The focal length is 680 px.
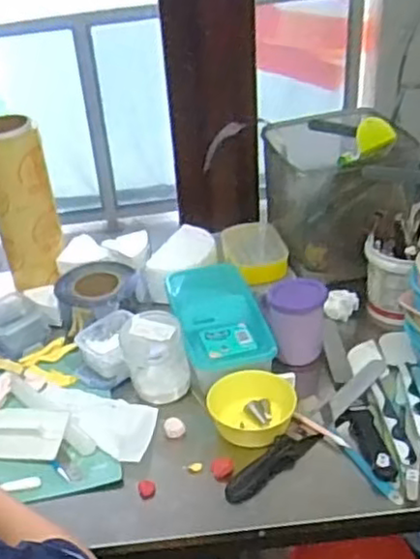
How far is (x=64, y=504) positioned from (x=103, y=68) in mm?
2041

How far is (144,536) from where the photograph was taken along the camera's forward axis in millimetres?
800

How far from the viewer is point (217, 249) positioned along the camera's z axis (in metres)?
1.187

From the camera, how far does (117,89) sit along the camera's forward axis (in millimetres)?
2607

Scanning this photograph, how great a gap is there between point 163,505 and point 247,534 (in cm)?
10.9

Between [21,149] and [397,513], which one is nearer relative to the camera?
[397,513]

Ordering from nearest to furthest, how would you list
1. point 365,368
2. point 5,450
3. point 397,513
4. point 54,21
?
1. point 397,513
2. point 5,450
3. point 365,368
4. point 54,21

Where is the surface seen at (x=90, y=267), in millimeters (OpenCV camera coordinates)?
(-200, -20, 1141)

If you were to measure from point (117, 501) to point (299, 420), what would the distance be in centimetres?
26.8

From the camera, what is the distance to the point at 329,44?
2677 millimetres

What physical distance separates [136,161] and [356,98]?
86.7 centimetres

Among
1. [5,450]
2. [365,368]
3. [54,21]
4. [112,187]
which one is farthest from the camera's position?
[112,187]

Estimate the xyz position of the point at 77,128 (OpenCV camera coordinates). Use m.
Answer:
(-0.514, -0.584, 2.701)

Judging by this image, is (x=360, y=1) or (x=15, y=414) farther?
(x=360, y=1)

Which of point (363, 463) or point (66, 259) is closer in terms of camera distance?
point (363, 463)

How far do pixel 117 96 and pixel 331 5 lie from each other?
824 millimetres

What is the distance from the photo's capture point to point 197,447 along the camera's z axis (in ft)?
2.982

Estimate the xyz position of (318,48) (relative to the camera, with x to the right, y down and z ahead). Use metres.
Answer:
(0.402, -0.854, 2.691)

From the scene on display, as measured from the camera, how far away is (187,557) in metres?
1.217

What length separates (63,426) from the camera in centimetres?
89.8

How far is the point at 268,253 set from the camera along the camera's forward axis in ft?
3.837

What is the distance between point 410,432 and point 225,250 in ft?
1.495

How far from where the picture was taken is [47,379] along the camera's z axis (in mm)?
1012
